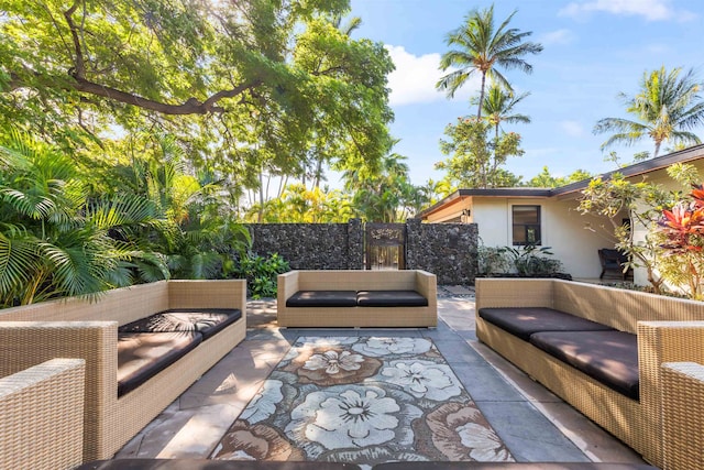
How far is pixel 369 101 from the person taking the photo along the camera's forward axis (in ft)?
21.3

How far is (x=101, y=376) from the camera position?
62.6 inches

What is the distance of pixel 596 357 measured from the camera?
1942 mm

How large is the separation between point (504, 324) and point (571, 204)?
362 inches

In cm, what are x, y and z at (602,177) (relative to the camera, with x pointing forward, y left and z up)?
(702, -572, 131)

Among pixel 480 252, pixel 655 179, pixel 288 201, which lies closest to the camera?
pixel 655 179

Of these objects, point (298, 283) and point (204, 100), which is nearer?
point (298, 283)

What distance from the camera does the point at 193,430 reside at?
1900 mm

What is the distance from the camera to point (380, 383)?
255 centimetres

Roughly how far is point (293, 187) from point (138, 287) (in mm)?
9980

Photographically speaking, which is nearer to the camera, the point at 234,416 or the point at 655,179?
the point at 234,416

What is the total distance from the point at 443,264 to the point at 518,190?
335 cm

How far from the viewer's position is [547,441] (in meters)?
1.79

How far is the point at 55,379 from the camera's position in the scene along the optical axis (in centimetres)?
112

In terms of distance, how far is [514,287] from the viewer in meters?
3.48

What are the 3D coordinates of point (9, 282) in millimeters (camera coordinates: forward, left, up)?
(1973, 2201, -304)

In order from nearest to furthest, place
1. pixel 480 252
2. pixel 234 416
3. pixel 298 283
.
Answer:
pixel 234 416, pixel 298 283, pixel 480 252

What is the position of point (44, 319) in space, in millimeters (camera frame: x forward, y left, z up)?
(2059, 2061, -568)

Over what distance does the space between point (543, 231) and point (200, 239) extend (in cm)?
982

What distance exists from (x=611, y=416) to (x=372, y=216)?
16084mm

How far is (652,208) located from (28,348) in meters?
8.14

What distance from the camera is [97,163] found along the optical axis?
19.5 feet

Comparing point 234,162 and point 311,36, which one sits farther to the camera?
point 234,162
